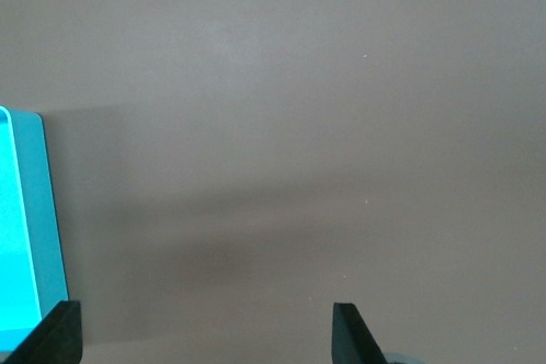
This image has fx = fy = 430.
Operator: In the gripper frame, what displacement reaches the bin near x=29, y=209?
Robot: Go 21.5 cm left, 2.9 cm down and 29.3 cm forward.
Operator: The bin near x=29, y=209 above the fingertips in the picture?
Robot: Yes.
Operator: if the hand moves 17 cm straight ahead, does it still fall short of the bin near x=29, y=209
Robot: Yes
